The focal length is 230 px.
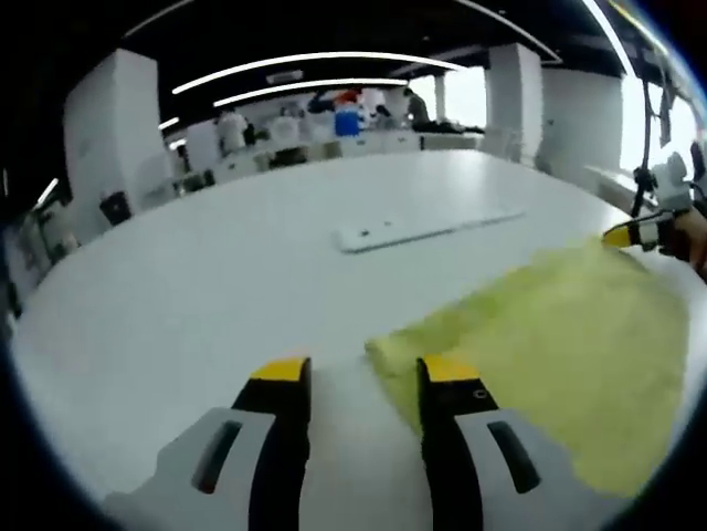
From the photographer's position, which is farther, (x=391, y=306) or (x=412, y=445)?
(x=391, y=306)

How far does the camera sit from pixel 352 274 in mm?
196

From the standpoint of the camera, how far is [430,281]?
7.15 inches

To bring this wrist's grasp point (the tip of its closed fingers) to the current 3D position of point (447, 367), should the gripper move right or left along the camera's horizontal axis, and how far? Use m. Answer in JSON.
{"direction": "right", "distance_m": 0.041}

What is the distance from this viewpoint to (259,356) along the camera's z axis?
129 millimetres

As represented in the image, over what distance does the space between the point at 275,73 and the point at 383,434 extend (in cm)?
650.6

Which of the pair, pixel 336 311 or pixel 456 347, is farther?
pixel 336 311

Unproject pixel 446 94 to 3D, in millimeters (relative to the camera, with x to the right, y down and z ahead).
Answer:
(2094, -4051, 4482)

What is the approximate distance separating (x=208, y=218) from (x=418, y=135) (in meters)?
2.230

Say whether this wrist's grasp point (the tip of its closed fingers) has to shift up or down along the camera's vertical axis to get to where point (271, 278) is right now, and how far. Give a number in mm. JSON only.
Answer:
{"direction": "up", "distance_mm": 33}

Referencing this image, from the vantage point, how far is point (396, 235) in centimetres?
24.8

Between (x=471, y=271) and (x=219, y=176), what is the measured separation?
2.108 meters

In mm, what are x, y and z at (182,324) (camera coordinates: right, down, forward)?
(-152, 56, 150)

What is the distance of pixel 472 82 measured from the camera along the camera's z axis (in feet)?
11.889

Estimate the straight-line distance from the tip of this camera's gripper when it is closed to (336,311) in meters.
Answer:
0.043

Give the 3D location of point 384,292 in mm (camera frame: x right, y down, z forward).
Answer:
(17, 26, 175)

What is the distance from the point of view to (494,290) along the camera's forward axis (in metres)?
0.159

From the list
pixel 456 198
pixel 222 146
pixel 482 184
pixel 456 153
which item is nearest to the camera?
pixel 456 198

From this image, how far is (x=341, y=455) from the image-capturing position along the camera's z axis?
79 mm

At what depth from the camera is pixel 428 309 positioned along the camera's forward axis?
0.514ft

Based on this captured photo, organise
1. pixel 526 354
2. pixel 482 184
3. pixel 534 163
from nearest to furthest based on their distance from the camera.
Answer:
pixel 526 354
pixel 482 184
pixel 534 163

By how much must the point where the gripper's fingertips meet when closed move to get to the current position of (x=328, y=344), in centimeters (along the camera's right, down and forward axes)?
(-1.8, 0.3, 1.3)

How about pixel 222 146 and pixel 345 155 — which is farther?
pixel 222 146

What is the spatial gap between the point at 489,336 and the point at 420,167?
51.8 centimetres

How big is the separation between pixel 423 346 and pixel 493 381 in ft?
0.154

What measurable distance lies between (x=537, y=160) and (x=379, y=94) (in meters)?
4.494

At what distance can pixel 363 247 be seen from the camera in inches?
9.15
